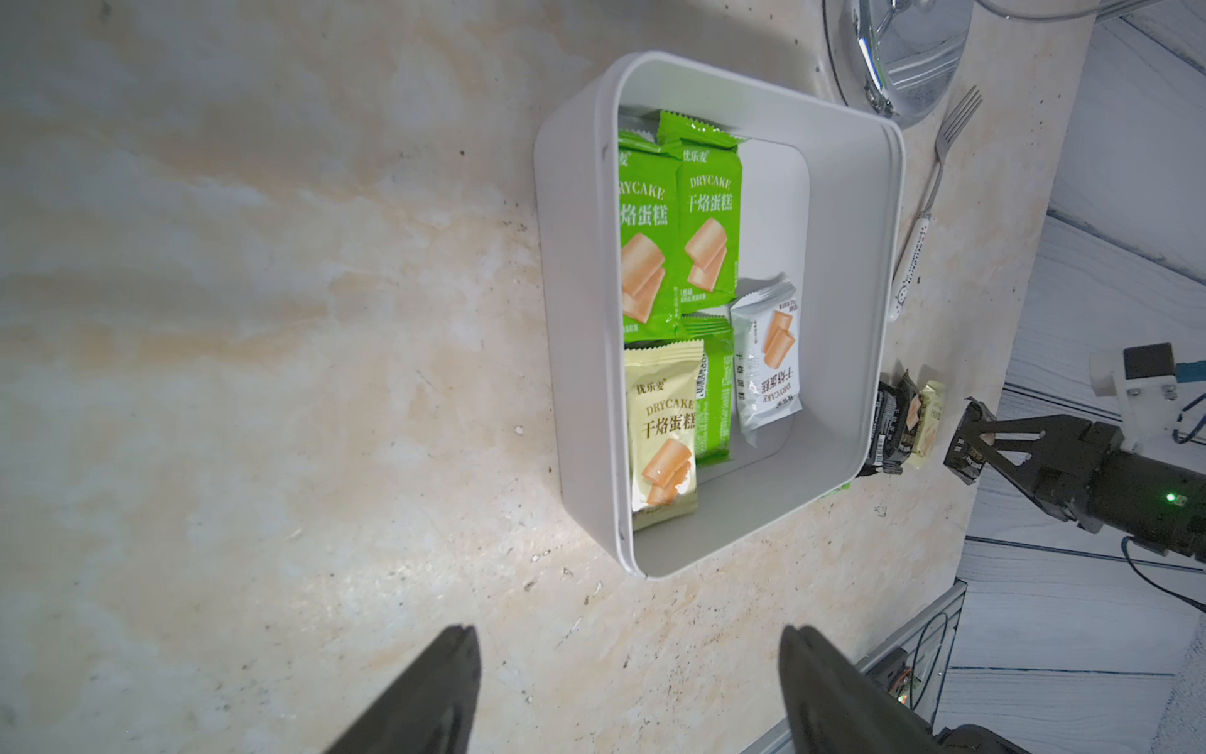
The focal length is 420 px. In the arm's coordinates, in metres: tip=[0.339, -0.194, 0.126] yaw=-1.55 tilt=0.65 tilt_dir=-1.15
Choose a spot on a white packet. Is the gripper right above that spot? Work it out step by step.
White packet: pixel (764, 312)
Spot straight below the gripper: (467, 465)
Gap right in the picture ~ 0.161 m
Gap up in the picture ~ 0.057 m
Picture right, in the arm's axes = (cos(yaw), sin(yaw)) = (cos(-1.55), sin(-1.55)) = (0.021, -1.000)
Picture up, in the arm's axes = (-sin(yaw), cos(yaw)) = (1.000, 0.021)
Move = gap right * picture right + gap up * picture up = 0.161 * (0.021, -1.000) + 0.057 * (1.000, 0.021) = (0.060, -0.160) m
Goal = tip + move = (0.339, -0.194) + (0.060, -0.160) = (0.399, -0.354) m
Distance to move = sqrt(0.060**2 + (-0.160)**2) = 0.171 m
Lined up (within 0.02 m)? 0.171 >= 0.02, so no
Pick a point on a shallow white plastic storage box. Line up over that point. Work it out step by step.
Shallow white plastic storage box: pixel (823, 155)
Spot straight below the gripper: (467, 465)
Gap right in the picture ~ 0.195 m
Gap up in the picture ~ 0.136 m
Picture right, in the arm's axes = (cos(yaw), sin(yaw)) = (cos(-1.55), sin(-1.55)) = (0.021, -1.000)
Picture up, in the arm's axes = (-sin(yaw), cos(yaw)) = (1.000, 0.021)
Move = gap right * picture right + gap up * picture up = 0.195 * (0.021, -1.000) + 0.136 * (1.000, 0.021) = (0.140, -0.192) m
Goal = tip + move = (0.339, -0.194) + (0.140, -0.192) = (0.479, -0.386) m
Distance to move = sqrt(0.140**2 + (-0.192)**2) = 0.238 m
Lined up already (within 0.02 m)? 0.238 >= 0.02, so no
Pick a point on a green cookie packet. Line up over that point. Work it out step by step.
Green cookie packet: pixel (697, 142)
Spot straight below the gripper: (467, 465)
Gap right in the picture ~ 0.101 m
Gap up in the picture ~ 0.127 m
Picture right, in the arm's axes = (cos(yaw), sin(yaw)) = (cos(-1.55), sin(-1.55)) = (0.021, -1.000)
Picture up, in the arm's axes = (-sin(yaw), cos(yaw)) = (1.000, 0.021)
Move = gap right * picture right + gap up * picture up = 0.101 * (0.021, -1.000) + 0.127 * (1.000, 0.021) = (0.129, -0.098) m
Goal = tip + move = (0.339, -0.194) + (0.129, -0.098) = (0.468, -0.292) m
Distance to move = sqrt(0.129**2 + (-0.098)**2) = 0.162 m
Lined up already (within 0.02 m)? 0.162 >= 0.02, so no
